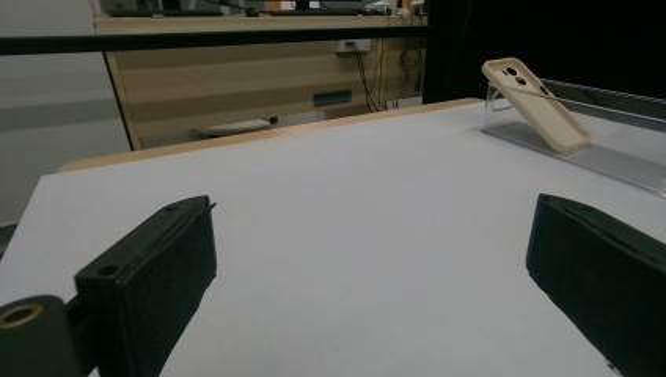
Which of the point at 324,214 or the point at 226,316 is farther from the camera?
the point at 324,214

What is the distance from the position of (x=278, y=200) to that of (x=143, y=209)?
0.13 meters

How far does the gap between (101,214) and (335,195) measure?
219 millimetres

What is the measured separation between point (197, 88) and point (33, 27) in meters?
0.51

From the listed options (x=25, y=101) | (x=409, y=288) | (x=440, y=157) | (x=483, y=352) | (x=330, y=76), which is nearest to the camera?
(x=483, y=352)

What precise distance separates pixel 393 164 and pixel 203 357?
29.5cm

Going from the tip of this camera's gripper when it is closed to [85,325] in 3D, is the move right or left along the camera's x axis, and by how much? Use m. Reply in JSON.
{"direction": "left", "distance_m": 0.049}

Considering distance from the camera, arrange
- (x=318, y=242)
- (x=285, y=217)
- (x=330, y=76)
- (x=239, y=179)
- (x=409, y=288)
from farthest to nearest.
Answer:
1. (x=330, y=76)
2. (x=239, y=179)
3. (x=285, y=217)
4. (x=318, y=242)
5. (x=409, y=288)

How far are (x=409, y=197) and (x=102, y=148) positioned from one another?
135.5 cm

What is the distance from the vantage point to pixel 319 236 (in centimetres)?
28.4

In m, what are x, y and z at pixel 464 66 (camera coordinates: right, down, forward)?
(0.581, -0.542, 1.515)

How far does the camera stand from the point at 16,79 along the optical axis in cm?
108.5

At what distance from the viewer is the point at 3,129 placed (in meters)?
1.12

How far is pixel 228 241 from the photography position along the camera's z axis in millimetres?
278

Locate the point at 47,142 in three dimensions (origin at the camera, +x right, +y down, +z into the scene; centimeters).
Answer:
(-100.9, -16.3, 119.2)

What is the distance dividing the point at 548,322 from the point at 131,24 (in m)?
1.42

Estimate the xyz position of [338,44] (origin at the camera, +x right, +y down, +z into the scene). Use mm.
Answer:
(21, -666, 1579)

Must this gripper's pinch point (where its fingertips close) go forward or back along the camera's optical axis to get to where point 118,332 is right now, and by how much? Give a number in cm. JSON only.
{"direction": "back", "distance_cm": 5.9}

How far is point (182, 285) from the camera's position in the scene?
2.87 inches

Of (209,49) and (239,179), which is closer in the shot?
(239,179)

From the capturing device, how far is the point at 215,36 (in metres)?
1.05

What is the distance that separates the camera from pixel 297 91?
5.235 feet

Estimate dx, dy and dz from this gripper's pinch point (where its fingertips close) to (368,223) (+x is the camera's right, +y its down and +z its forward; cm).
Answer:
(2.1, 2.4, 18.7)

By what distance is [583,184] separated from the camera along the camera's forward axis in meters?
0.37

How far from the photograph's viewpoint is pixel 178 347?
19.1cm

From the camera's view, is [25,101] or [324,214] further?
[25,101]

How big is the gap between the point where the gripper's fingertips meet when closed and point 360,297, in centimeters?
12.9
